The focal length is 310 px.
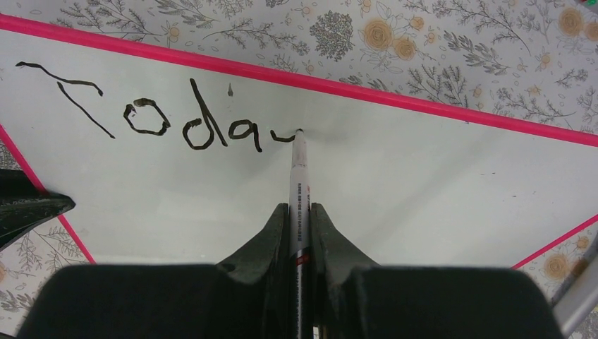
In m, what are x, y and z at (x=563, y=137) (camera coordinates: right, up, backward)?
(0.148, 0.020, -0.170)

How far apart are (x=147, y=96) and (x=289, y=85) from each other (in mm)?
78

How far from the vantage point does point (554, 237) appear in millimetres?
248

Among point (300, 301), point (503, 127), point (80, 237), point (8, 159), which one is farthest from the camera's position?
point (8, 159)

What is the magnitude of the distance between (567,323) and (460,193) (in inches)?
15.46

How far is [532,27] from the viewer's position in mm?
426

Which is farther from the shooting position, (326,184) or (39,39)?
(326,184)

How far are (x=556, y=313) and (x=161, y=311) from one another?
0.040 m

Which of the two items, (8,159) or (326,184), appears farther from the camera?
(8,159)

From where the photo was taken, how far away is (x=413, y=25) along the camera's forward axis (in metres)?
0.400

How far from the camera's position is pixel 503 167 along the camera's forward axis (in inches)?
7.48

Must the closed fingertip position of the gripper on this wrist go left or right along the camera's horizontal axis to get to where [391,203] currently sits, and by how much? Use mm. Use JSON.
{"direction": "right", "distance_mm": 67}

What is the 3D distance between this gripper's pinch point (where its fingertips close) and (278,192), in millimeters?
72

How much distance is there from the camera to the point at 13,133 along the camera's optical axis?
187 millimetres

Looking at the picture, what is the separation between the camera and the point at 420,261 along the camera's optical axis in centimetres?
28.8

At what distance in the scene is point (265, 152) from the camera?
19.1 centimetres

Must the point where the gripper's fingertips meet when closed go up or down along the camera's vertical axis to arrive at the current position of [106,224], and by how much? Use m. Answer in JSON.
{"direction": "down", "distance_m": 0.026}

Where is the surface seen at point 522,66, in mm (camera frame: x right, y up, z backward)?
(312, 151, -425)

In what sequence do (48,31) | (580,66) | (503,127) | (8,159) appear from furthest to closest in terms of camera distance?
(580,66) → (8,159) → (503,127) → (48,31)

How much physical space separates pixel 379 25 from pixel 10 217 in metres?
0.418

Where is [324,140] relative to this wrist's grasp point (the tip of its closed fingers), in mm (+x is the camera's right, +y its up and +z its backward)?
(14, 37, -32)

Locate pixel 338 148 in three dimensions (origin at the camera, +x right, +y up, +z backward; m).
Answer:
(0.022, 0.015, -0.185)

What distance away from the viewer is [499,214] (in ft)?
0.748

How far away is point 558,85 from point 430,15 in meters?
0.219

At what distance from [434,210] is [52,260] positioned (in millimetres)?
423

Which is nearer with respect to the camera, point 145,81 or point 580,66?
point 145,81

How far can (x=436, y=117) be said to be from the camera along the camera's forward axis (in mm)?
165
